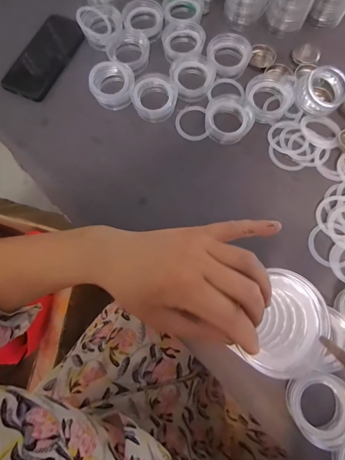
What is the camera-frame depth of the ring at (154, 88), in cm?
46.5
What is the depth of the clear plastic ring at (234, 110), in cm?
44.7
